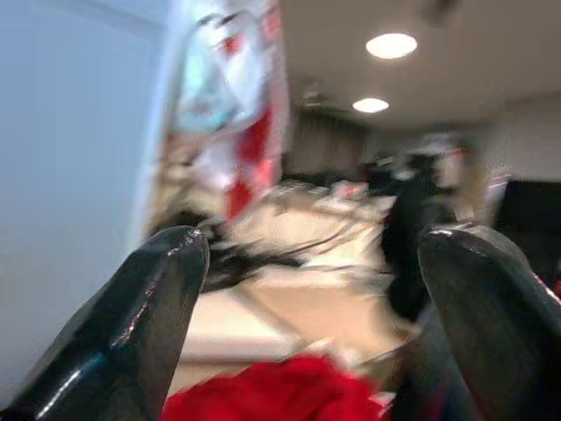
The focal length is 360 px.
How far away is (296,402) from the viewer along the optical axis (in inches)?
16.98

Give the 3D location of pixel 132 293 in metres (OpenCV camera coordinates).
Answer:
(-0.028, 0.014, 0.064)

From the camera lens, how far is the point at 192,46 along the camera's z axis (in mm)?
296

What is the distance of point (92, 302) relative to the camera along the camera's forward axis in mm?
65

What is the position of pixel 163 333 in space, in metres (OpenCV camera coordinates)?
(-0.024, 0.024, 0.071)

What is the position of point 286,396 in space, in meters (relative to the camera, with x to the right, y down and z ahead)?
(0.004, 0.227, 0.442)

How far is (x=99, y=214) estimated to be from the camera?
250 mm

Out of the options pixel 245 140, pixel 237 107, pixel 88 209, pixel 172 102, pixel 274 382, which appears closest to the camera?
pixel 88 209

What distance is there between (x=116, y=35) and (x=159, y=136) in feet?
0.24

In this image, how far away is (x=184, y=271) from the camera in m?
0.08

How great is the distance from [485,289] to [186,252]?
67mm

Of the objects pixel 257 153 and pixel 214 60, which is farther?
pixel 257 153

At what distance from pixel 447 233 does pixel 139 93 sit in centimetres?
24.1

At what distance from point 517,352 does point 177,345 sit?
0.07 metres

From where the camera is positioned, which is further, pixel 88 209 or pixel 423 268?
pixel 88 209

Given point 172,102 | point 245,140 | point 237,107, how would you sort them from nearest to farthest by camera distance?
point 172,102
point 237,107
point 245,140

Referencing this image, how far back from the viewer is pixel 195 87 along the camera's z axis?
30.9 cm

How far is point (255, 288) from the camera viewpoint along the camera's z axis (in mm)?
814

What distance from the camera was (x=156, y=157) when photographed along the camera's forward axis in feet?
0.90

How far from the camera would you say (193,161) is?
0.36 meters

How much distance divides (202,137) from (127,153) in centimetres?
9.3

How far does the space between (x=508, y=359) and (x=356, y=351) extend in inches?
24.17

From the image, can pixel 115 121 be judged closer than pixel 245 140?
Yes
